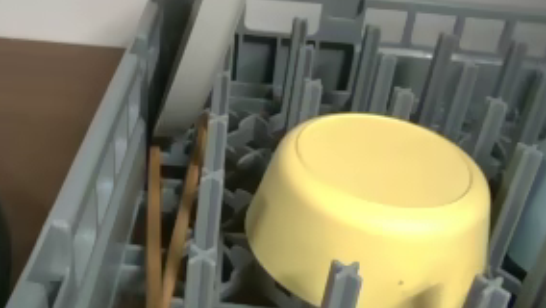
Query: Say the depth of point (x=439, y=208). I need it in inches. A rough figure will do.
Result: It's 11 inches away.
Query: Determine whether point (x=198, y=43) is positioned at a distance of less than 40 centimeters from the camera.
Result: Yes
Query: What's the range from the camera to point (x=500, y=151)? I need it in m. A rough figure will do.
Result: 0.50 meters or so.
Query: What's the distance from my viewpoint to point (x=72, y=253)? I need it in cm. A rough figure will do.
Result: Roughly 23 centimeters.
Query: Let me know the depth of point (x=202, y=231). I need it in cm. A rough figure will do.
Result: Close to 29 centimeters.
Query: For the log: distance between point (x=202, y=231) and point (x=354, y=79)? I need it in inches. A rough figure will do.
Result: Roughly 10 inches in a straight line.
